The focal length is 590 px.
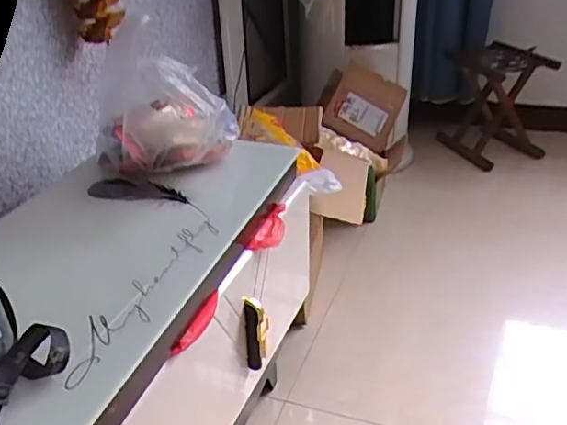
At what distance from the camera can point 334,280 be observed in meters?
1.339

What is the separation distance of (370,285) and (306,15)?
2.393ft

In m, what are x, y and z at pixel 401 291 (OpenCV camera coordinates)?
(0.289, 0.194, 1.435)

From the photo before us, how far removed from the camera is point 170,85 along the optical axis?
80.3cm

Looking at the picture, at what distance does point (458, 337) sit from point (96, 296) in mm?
829

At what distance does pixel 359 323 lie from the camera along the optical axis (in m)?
1.282

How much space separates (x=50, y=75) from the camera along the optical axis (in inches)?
38.87

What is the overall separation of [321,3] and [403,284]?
2.412 ft

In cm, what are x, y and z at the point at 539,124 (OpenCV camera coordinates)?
(95.6, -32.9, 217.9)

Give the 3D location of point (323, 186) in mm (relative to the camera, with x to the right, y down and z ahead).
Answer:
(73, -47, 1079)

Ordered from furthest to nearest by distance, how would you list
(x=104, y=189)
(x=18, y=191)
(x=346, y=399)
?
(x=346, y=399)
(x=18, y=191)
(x=104, y=189)

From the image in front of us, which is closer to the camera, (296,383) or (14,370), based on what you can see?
(14,370)

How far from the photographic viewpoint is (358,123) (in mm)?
1580

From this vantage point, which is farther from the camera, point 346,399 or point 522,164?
point 522,164

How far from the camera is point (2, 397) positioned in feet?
1.677

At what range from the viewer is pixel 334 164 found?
141.0cm

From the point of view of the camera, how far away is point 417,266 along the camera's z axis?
1.538m

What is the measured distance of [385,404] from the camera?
3.518ft

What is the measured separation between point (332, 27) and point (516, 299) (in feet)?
2.879

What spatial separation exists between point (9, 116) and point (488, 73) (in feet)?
4.832

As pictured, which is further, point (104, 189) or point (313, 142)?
point (313, 142)

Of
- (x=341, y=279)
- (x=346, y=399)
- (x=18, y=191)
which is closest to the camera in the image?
(x=18, y=191)

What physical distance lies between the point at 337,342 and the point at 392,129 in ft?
2.392
